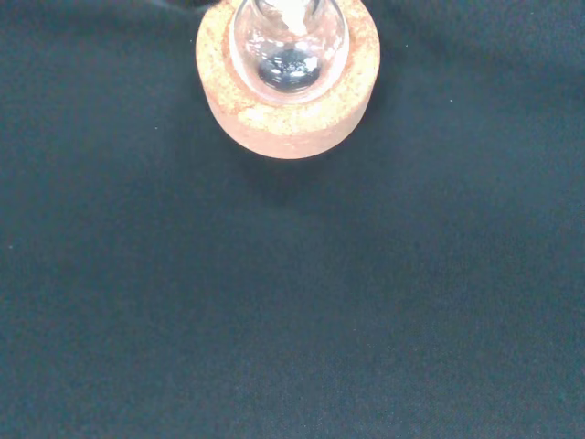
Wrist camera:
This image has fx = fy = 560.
Give an estimate of the distance between point [294, 380] and point [186, 281].
[a] 9.8 centimeters
[b] 6.3 centimeters
[c] 4.0 centimeters
b
Find the depth of point [314, 358].
[a] 23.7 centimeters
[b] 16.8 centimeters
a
what's the real distance point [111, 84] to point [314, 358]
[a] 10.1 centimeters
[b] 15.7 centimeters
[c] 37.4 centimeters
[d] 24.2 centimeters
b
How far does the camera sit from point [111, 84]?
[a] 53.9 centimeters
[b] 26.3 centimeters
[c] 12.8 centimeters
b
What distance is point [186, 281] from the camera at?
[a] 24.3 centimeters
[b] 14.8 centimeters
[c] 40.1 centimeters
[d] 66.0 centimeters
a
Please give distance of point [323, 248] from point [373, 93].
[a] 13.1 centimeters
[b] 7.9 centimeters
[c] 4.7 centimeters
b
Check: point [323, 248] nearer than 40 centimeters to camera?
[a] No
[b] Yes
b
